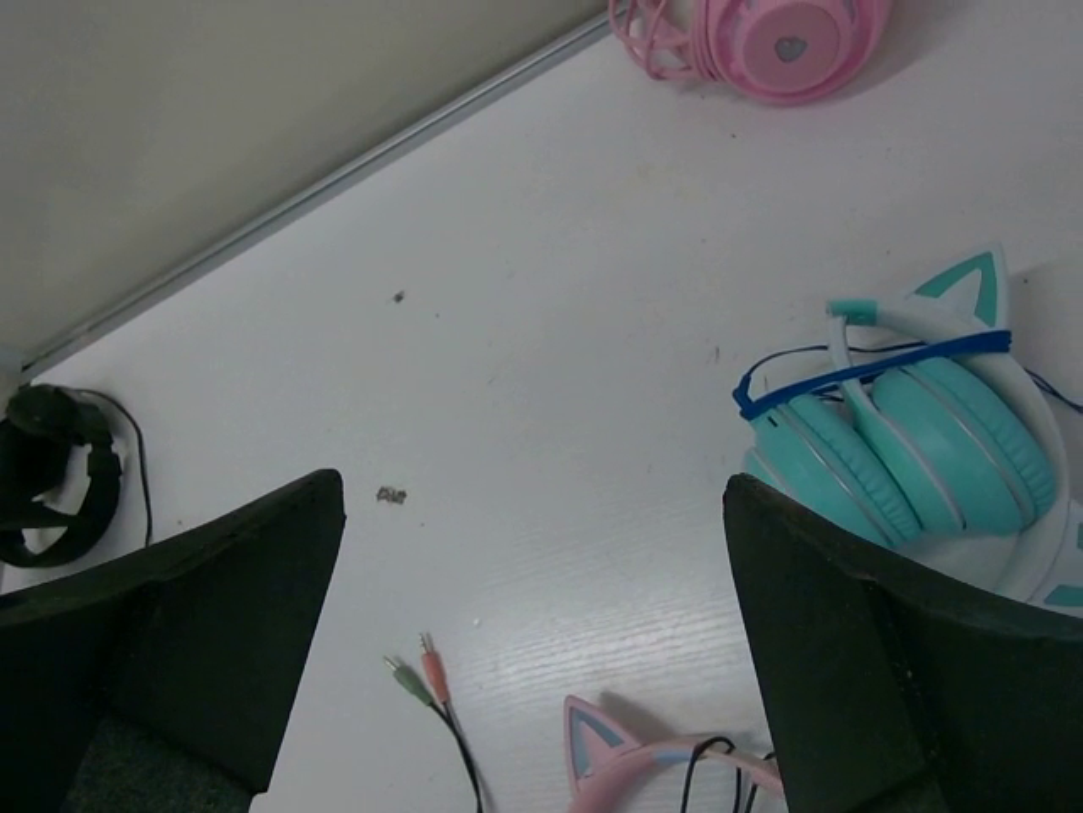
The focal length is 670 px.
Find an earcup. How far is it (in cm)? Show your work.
Location: (1002, 431)
Endpoints: (941, 359), (1051, 506)
Apparent span = √((1051 - 941)² + (506 - 359)²) = 184 px
Actual span ≈ 7.4 cm
Depth = focal length · actual span / apparent span = 670 · 7.4 / 184 = 26.9 cm
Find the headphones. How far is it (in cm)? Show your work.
Location: (51, 422)
Endpoints: (60, 390), (60, 564)
Apparent span = 564 - 390 = 174 px
Actual span ≈ 17.7 cm
Depth = focal length · actual span / apparent span = 670 · 17.7 / 174 = 68.2 cm
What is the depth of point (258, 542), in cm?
10.7
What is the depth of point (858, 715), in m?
0.083
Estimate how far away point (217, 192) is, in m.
0.676
